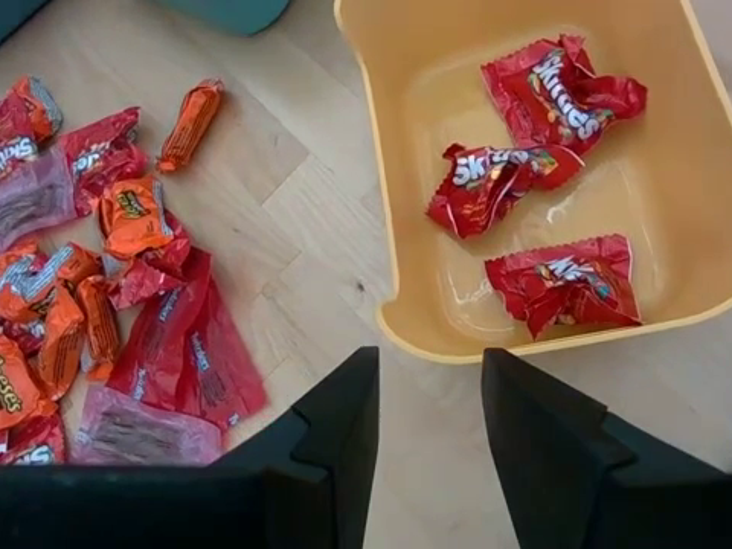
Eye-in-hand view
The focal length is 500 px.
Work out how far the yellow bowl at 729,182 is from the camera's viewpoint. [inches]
7 in.

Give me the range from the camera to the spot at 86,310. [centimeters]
33 cm.

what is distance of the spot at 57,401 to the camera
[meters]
0.34 m.

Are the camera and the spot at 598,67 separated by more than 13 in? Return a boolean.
False

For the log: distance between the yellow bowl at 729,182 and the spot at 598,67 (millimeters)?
114 mm.

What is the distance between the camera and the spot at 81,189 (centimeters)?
37 cm.

